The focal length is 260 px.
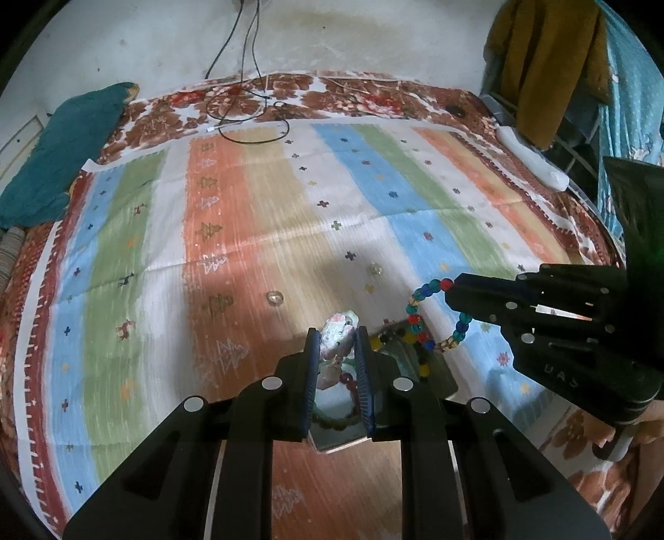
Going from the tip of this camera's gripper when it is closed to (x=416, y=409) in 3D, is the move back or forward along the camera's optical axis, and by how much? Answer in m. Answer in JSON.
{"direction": "back", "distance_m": 0.068}

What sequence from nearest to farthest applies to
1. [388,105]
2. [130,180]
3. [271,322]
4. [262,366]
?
[262,366] < [271,322] < [130,180] < [388,105]

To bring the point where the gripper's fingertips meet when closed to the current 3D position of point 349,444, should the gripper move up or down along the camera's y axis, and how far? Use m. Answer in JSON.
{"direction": "down", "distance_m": 0.096}

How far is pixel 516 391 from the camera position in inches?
10.04

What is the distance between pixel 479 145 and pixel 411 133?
0.334 meters

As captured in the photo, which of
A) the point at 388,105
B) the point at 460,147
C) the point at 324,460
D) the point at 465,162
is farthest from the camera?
the point at 388,105

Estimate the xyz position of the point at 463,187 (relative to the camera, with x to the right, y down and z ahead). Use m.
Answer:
(0.309, -0.210, 0.539)

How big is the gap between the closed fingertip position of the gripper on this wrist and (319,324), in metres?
0.166

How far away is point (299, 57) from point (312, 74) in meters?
0.092

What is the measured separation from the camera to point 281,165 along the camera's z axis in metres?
0.465

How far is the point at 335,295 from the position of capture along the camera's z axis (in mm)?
320

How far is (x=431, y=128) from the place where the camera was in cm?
74.9

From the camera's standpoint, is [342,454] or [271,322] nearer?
[342,454]

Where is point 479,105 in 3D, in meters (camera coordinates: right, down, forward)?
(0.676, -0.797, 0.869)

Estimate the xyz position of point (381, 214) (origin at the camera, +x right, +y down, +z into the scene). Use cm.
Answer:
(7.5, -10.0, 41.7)

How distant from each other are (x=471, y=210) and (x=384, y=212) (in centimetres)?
22.0

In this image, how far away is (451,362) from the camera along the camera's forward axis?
281 millimetres

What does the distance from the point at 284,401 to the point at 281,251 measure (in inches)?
11.41

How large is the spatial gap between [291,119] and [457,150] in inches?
20.33

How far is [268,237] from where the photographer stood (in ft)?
1.167

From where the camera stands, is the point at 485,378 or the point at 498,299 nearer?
the point at 498,299

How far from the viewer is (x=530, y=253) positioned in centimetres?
44.3

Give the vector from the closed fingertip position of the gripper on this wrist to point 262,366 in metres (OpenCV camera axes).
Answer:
(-0.078, 0.062, 0.120)

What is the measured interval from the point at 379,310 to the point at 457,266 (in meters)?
0.167

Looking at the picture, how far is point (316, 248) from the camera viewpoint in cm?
35.8

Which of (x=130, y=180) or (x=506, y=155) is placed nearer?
(x=130, y=180)

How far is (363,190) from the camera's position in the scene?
17.83 inches
